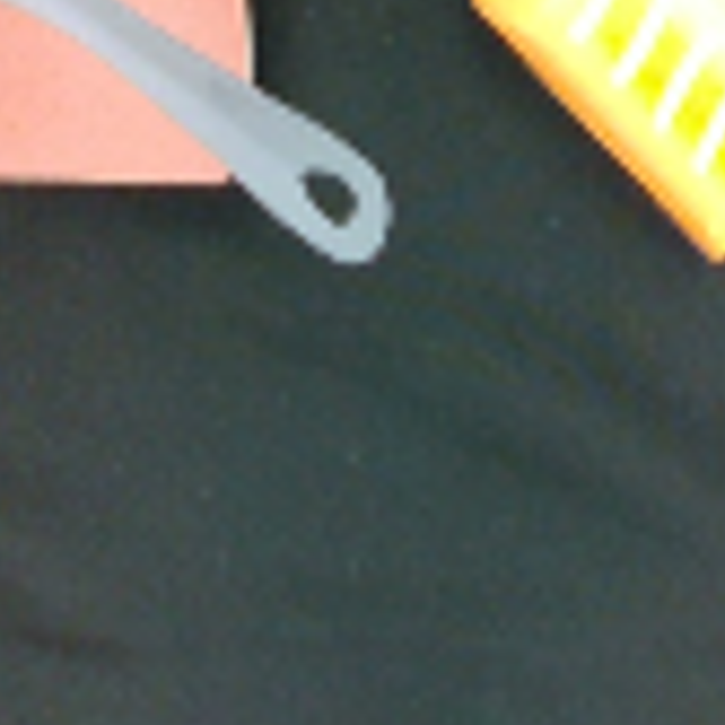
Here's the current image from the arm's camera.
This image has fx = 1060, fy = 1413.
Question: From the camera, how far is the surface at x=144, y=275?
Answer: about 13.1 in

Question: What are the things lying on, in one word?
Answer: Fabric

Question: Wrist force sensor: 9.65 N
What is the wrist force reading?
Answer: 9.65 N

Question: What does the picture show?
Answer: A grey handle with a hole in its end lies partly over a flat pink object on a dark surface, with part of a yellow and orange object at the upper right.

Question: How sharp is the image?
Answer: Blurry and low resolution

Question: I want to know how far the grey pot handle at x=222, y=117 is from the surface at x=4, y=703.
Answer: about 8.8 in

